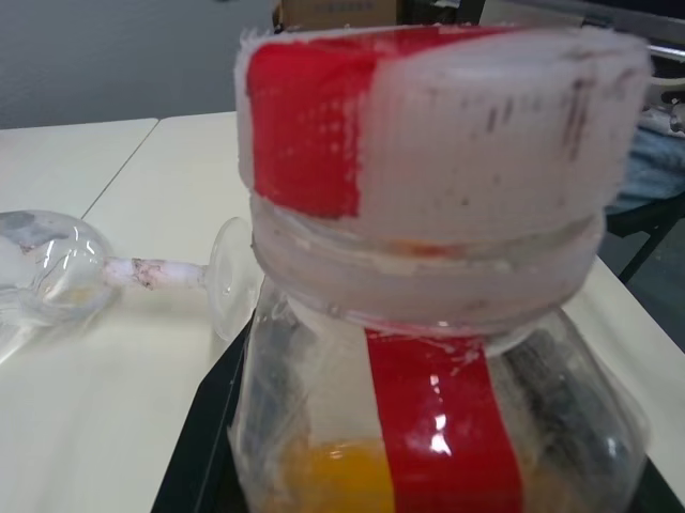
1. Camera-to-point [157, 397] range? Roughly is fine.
Roughly 22 cm
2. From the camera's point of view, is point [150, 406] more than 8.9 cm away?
Yes
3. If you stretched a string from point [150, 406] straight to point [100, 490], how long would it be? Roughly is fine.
Roughly 4 cm
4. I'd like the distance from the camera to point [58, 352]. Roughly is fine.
Roughly 24 cm
